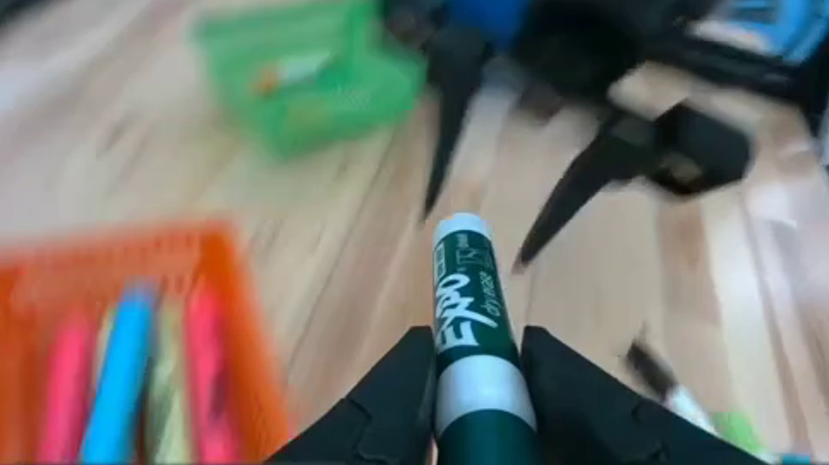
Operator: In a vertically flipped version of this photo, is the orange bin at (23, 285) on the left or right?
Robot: left
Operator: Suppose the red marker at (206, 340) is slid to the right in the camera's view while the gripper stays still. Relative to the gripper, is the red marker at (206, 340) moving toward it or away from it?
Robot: toward it
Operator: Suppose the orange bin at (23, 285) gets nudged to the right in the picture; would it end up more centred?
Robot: yes
